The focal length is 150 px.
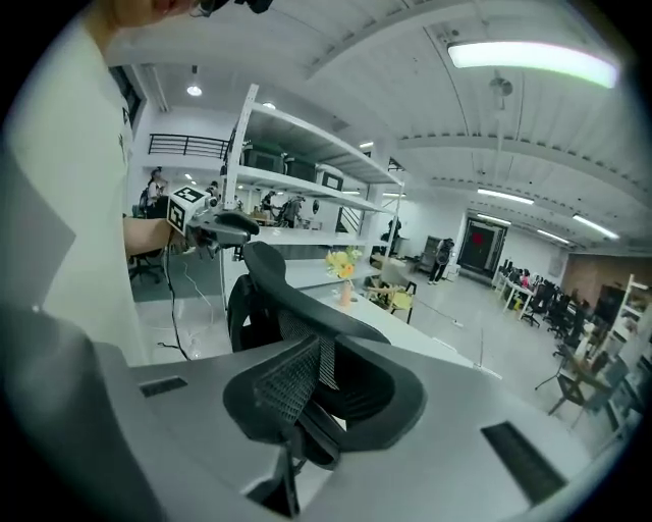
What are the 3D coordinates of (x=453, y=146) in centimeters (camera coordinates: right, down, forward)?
(190.9, -173.1, 161.5)

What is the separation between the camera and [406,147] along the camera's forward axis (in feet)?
7.11

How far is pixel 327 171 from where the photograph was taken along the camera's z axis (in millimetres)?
1270

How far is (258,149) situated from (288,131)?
0.30 metres

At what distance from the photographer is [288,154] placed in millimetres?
1048

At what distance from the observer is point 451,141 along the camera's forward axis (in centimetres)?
160.6

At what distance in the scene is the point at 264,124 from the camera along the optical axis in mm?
855

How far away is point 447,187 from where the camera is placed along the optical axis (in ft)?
10.62

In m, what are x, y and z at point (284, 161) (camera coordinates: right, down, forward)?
(-0.330, -0.759, 1.041)

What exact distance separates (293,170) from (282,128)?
0.34m

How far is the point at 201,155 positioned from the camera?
4.17 m

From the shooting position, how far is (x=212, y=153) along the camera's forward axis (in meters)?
4.41

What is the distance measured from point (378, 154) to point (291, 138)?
1.70 m

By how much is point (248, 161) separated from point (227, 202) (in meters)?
0.33

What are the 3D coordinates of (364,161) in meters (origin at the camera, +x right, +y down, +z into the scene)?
(0.359, -0.978, 1.350)

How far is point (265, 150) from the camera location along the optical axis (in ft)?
2.94
